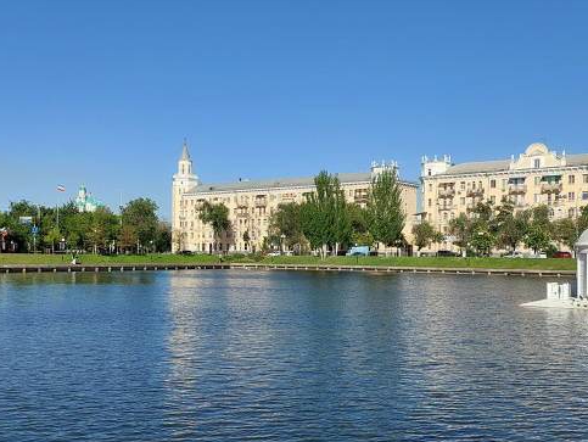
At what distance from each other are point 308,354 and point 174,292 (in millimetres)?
44556

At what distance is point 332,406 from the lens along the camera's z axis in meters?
20.0

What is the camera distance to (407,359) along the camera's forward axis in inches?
1115

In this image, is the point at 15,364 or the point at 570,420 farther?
the point at 15,364

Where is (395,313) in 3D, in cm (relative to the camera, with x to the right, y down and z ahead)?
(674, 622, 4863)

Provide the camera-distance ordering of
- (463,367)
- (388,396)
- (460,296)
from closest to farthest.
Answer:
(388,396) → (463,367) → (460,296)

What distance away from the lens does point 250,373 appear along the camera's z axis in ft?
82.3

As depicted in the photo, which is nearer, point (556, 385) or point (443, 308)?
point (556, 385)

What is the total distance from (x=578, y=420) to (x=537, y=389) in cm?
403

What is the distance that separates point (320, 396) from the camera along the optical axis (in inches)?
839

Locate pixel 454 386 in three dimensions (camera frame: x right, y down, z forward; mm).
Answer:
(5075, 5249, 22938)

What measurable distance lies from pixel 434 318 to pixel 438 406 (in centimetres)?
2588

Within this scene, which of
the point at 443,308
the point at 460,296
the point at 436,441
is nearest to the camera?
the point at 436,441

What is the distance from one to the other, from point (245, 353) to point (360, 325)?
12.6 metres

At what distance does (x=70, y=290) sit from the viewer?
73930 mm

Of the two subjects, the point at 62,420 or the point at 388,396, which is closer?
the point at 62,420

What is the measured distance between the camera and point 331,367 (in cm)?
2658

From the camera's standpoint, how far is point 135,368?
2624cm

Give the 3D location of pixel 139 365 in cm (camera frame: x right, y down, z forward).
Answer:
(-570, 537, 2677)

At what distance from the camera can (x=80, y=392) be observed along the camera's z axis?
21.7m

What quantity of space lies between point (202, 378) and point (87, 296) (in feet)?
143

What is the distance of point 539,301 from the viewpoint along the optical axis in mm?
55594

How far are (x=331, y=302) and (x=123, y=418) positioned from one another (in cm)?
4088
